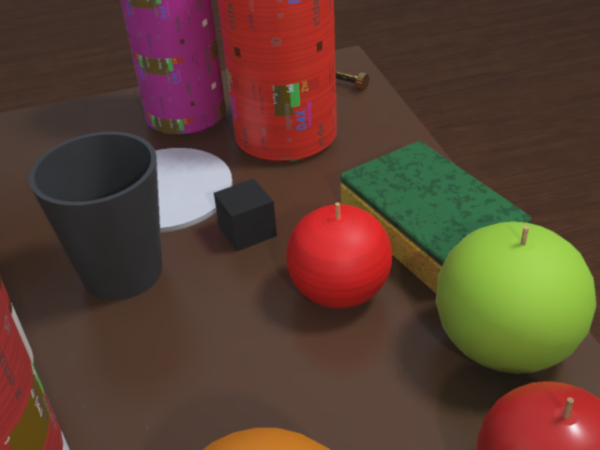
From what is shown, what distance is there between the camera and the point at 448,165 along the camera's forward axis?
1.572 feet

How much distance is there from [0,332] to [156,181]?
170 millimetres

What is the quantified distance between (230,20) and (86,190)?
145 mm

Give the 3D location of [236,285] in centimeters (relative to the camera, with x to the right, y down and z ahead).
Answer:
(-3.8, 3.7, 44.7)

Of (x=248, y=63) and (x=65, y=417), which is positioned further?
(x=248, y=63)

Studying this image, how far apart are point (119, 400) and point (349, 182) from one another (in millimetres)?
194

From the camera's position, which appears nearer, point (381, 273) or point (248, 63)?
point (381, 273)

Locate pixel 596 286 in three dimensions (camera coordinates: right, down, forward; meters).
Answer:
(0.568, 0.118, 1.436)

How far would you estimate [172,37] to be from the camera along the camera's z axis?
521 mm

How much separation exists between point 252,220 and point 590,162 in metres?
1.470

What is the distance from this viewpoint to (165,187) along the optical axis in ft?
1.712

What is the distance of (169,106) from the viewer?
556 millimetres

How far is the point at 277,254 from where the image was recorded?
1.530ft

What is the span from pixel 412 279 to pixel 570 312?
114mm

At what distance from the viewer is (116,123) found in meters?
0.601

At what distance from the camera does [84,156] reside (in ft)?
1.436

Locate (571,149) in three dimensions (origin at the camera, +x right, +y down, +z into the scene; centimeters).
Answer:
(64.8, -18.1, 178.9)

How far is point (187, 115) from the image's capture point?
56.2 cm

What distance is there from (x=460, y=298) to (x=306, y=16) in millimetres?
217

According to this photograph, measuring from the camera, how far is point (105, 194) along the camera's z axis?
454 mm
